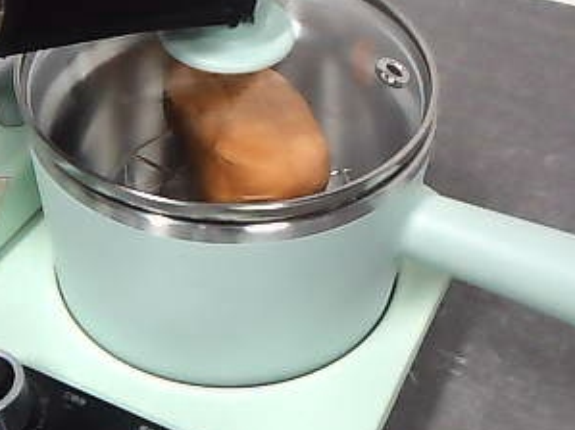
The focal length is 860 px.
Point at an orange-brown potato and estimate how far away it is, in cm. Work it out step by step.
Position in the image: (252, 139)
Endpoints: (175, 133), (322, 133)
Size in the image = 322 - 175 = 147 px
Real size ~ 5.8 cm
Distance = focal length * real size / size in the image = 860 * 5.8 / 147 = 33.9 cm
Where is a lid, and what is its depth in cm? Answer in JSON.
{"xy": [358, 62], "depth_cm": 34.7}
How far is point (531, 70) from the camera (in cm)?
60.2
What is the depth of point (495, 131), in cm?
55.5
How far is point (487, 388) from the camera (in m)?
0.416
